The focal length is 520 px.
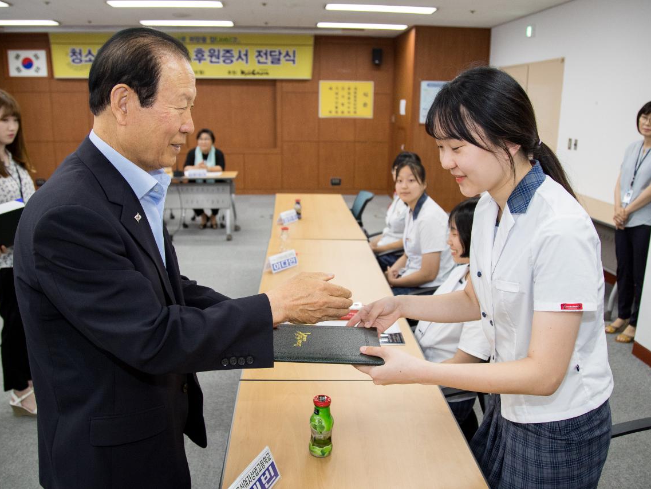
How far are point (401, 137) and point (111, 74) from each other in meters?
8.22

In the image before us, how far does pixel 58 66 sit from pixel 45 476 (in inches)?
380

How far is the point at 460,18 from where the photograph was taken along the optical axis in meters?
7.15

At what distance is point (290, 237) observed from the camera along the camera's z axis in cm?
393

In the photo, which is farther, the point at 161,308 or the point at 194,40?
the point at 194,40

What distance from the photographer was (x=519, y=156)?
127 cm

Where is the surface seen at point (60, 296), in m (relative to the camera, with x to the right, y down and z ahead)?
(-0.51, 0.10, 0.98)

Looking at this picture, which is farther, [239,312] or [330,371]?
[330,371]

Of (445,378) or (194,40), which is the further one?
(194,40)

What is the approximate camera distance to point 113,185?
1.09 m

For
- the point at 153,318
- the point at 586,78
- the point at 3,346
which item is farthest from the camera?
the point at 586,78

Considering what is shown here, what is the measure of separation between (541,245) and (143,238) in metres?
0.89

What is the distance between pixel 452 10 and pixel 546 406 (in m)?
6.41

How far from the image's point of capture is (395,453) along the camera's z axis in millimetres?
1402

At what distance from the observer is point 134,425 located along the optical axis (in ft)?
3.73

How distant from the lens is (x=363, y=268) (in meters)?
3.13

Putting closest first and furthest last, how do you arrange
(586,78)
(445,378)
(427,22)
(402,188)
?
(445,378) < (402,188) < (586,78) < (427,22)

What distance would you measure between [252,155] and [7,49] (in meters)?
4.71

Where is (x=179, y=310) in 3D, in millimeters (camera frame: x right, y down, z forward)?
(-303, 138, 1068)

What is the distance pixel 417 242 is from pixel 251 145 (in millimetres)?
6957

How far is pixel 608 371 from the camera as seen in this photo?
1.34 meters

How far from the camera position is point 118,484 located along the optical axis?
1.15 metres

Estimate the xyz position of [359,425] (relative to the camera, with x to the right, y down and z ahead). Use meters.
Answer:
(0.10, 0.54, 1.53)
